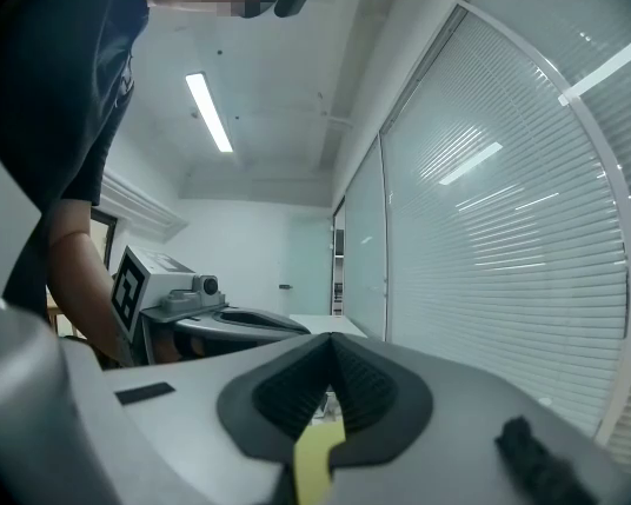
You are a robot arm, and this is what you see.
the spot at (393, 168) observed depth - 111 cm
the spot at (457, 201) observed depth - 58 cm
the spot at (413, 333) observed depth - 81 cm
the spot at (380, 145) observed depth - 128 cm
the spot at (188, 166) observed depth - 312 cm
the spot at (464, 134) observed depth - 49 cm
distance camera to the spot at (206, 261) - 297 cm
